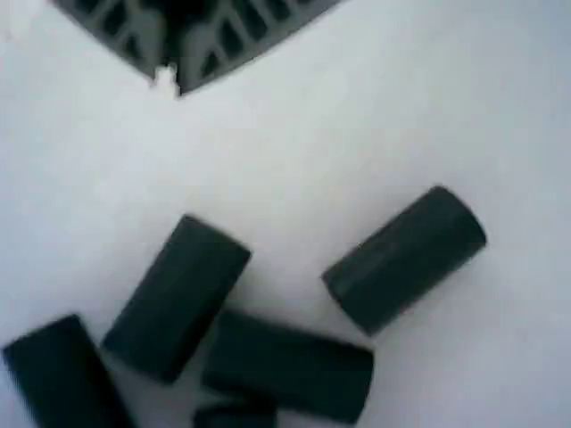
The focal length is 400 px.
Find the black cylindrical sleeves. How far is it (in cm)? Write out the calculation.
Location: (178, 299)
Endpoints: (143, 278), (211, 322)
Size in the image = √((211 - 143)² + (322 - 278)²) = 81 px
Real size ≈ 3.8 cm
Depth = focal length · real size / size in the image = 400 · 3.8 / 81 = 18.8 cm
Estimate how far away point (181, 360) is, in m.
0.19
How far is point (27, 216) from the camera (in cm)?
21.2
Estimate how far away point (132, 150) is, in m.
0.21
